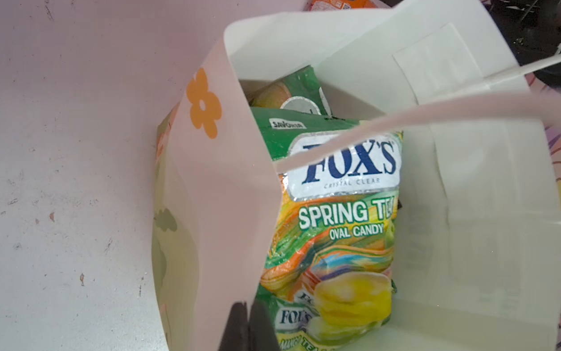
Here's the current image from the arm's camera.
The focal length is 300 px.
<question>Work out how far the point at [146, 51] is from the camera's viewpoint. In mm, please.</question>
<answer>I'd estimate 324 mm.</answer>
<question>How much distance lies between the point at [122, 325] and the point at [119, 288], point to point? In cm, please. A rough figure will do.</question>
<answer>approx 3 cm</answer>
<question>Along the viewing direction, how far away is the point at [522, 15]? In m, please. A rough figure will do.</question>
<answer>It's roughly 0.36 m from the lens.</answer>
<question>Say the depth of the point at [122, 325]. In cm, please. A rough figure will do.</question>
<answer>Roughly 29 cm from the viewpoint.</answer>
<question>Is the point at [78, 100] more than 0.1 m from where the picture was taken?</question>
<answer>yes</answer>
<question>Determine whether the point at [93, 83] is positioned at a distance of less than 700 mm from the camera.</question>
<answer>yes</answer>
